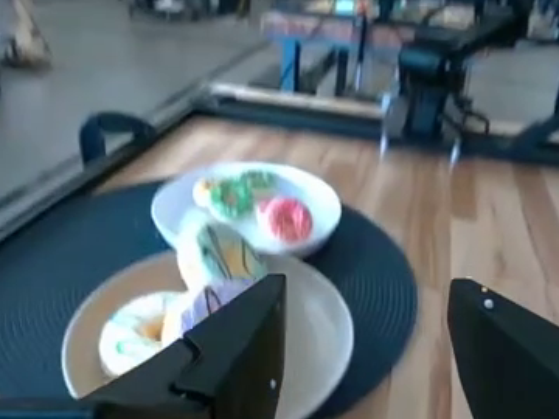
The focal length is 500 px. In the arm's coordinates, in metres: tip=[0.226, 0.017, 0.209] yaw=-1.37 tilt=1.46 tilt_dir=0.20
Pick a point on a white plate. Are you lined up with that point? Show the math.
White plate: at (317, 312)
Spot straight below the gripper: below the image
Error right in the image ≈ -0.008 m
Error up in the image ≈ 0.234 m
Image right, in the arm's axes = (cos(yaw), sin(yaw)) = (cos(-1.37), sin(-1.37)) = (0.199, -0.980)
Image up, in the arm's axes = (-sin(yaw), cos(yaw)) = (0.980, 0.199)
Move = error right × image right + error up × image up = -0.008 × (0.199, -0.980) + 0.234 × (0.980, 0.199) = (0.228, 0.054) m
Target = tip + move = (0.226, 0.017) + (0.228, 0.054) = (0.454, 0.071) m
Distance to move = √(0.228² + 0.054²) = 0.234 m
Lined up (within 0.02 m)? 0.234 ≥ 0.02, so no
